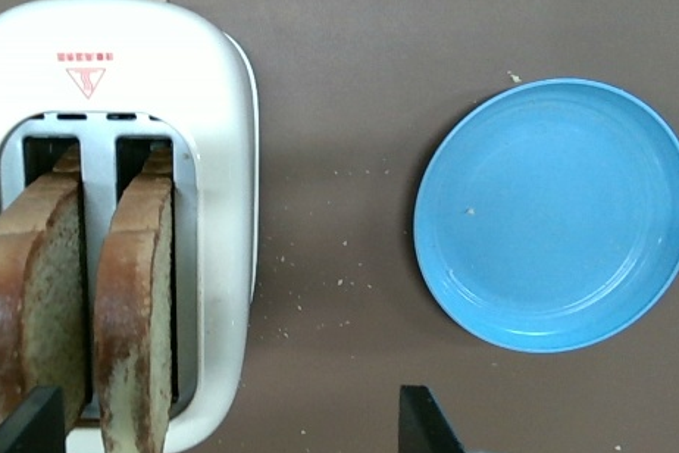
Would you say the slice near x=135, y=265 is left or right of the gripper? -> left
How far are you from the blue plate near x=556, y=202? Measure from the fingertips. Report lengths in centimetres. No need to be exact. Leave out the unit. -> 34
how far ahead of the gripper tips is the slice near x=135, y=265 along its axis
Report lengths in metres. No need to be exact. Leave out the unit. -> 0.03
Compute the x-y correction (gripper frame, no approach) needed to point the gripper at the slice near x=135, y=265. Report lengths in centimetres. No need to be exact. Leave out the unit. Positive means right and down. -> (-4, -3)
